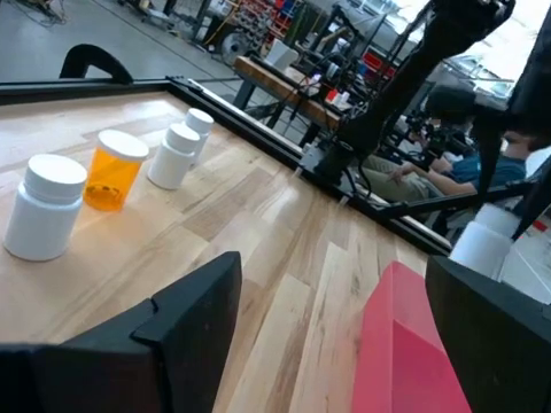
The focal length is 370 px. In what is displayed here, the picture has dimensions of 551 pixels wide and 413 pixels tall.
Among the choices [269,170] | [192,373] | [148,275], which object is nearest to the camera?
[192,373]

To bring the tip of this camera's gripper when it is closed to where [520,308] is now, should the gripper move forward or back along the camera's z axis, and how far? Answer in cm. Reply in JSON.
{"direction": "back", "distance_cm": 3.9}

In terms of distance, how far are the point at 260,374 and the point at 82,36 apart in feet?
13.35

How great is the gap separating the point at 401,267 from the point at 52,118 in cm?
45.1

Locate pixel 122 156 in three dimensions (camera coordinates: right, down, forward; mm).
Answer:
(-135, -44, 342)

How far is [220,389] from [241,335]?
57 mm

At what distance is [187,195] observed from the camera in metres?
0.47

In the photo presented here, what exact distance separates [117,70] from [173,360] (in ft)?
2.10

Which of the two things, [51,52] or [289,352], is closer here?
[289,352]

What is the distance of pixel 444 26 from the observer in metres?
0.51

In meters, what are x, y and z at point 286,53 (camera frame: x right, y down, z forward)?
(0.061, -0.815, 1.981)

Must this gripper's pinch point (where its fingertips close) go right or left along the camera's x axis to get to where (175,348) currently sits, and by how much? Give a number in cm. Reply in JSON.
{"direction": "left", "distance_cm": 3.6}

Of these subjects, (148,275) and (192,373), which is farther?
(148,275)

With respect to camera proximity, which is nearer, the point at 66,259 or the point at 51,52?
the point at 66,259

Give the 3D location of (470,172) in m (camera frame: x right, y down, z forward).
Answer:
(1.007, -0.176, 1.844)

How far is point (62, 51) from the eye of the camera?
3063 millimetres

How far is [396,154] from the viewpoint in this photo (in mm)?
2105

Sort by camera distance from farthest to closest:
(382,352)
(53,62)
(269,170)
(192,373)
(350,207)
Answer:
(53,62)
(350,207)
(269,170)
(382,352)
(192,373)

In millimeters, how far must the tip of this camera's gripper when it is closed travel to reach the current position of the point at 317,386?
242

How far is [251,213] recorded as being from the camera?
512 millimetres

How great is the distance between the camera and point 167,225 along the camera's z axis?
397 millimetres

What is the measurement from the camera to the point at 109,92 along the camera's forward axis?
59.4cm

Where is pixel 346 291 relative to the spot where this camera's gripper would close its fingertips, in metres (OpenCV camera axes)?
(0.071, 0.088, 0.357)

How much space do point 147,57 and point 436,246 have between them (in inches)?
155.86

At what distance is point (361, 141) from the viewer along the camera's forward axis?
0.69 m

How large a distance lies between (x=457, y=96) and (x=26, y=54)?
315.3 cm

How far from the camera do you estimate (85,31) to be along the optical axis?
145.14 inches
